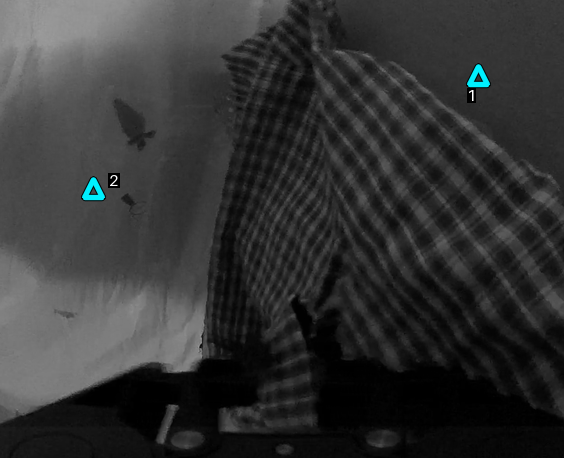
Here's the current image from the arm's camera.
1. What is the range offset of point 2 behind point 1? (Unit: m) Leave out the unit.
0.242
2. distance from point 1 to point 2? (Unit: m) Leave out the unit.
0.387
